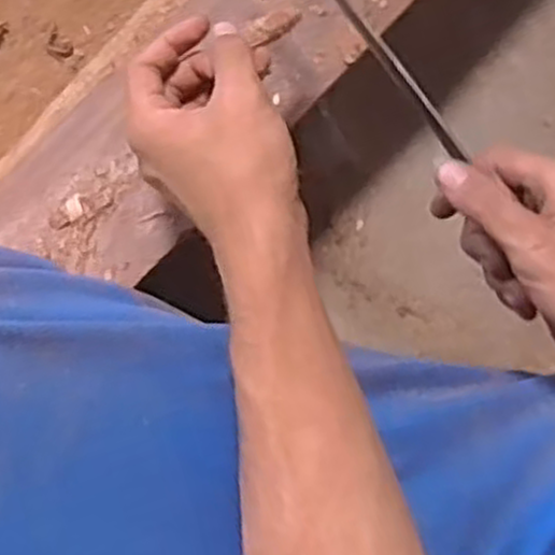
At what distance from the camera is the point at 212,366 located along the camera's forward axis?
376 mm

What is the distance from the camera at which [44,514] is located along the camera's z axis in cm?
32.9

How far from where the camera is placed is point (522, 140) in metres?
0.803

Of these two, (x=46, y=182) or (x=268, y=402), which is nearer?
(x=268, y=402)

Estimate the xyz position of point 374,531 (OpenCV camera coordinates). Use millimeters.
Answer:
(35, 97, 352)

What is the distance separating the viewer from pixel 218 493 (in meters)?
0.366

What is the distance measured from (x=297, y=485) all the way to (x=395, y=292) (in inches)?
16.58

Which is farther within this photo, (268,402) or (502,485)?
(502,485)

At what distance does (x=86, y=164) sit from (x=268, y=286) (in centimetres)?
20.6

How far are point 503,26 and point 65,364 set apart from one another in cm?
61.7

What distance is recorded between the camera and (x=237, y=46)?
0.411m

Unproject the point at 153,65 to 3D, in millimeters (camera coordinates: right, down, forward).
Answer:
(-65, -112, 426)

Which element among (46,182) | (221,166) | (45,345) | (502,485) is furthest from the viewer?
(46,182)

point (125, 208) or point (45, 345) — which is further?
point (125, 208)

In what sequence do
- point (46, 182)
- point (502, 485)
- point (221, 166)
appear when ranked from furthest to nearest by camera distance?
point (46, 182), point (502, 485), point (221, 166)

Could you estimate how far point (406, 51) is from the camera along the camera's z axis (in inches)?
30.47

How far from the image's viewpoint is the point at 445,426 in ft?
1.492

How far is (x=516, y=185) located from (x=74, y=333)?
9.33 inches

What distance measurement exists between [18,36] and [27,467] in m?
0.509

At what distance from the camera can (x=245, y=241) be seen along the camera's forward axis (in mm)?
375

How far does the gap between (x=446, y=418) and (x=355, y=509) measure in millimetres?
119

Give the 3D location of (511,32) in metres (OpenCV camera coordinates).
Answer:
(0.217, -0.232, 0.809)

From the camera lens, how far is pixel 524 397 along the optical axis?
1.540ft
